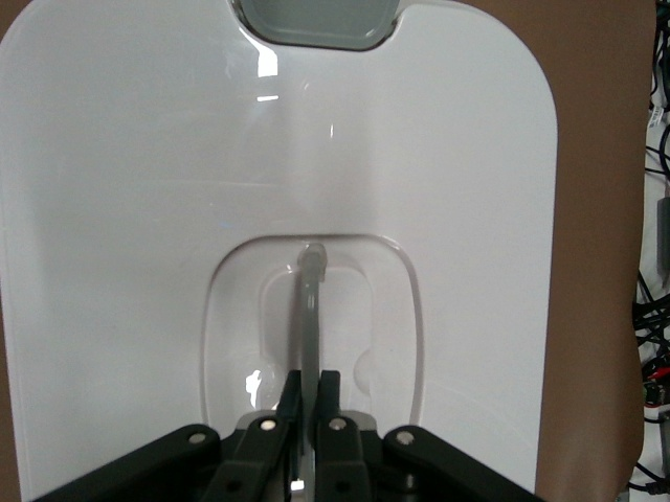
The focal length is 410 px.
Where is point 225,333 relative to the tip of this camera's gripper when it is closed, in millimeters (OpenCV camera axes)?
(-36, -30, 2)

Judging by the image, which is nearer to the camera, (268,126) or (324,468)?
(324,468)

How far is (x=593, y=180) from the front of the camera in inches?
19.17

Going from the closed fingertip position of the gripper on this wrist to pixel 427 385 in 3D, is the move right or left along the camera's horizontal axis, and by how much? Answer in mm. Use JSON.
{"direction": "right", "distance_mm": 49}

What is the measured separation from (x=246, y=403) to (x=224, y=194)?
8.8 cm

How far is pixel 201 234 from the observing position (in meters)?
0.157

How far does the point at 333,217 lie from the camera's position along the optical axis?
0.531 feet

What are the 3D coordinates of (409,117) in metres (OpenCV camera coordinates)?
(0.028, -0.054, 0.160)

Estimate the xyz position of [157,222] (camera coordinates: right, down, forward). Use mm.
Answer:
(-69, -13, 154)

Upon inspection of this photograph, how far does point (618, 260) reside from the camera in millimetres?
510

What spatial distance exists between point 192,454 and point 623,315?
584 millimetres

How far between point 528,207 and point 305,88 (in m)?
0.104

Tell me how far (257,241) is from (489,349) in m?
0.111

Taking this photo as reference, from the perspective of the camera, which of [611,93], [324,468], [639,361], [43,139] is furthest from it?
[639,361]

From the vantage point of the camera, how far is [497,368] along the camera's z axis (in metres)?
0.179

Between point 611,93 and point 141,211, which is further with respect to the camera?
point 611,93

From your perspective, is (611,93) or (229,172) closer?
(229,172)

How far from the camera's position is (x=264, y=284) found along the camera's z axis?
16.4 centimetres

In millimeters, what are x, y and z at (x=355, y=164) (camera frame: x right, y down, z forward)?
(7, -36, 160)

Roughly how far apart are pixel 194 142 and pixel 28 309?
8.6 cm

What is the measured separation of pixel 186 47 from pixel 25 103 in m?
0.056

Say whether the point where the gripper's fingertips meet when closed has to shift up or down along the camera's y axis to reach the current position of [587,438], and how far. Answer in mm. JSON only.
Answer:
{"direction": "down", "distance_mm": 179}

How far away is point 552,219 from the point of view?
17.3cm

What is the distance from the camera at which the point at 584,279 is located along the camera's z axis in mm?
501

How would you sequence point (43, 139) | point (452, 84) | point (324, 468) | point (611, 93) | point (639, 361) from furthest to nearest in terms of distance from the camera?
1. point (639, 361)
2. point (611, 93)
3. point (452, 84)
4. point (43, 139)
5. point (324, 468)

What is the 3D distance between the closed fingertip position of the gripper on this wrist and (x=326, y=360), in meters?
0.020

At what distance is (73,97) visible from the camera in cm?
13.8
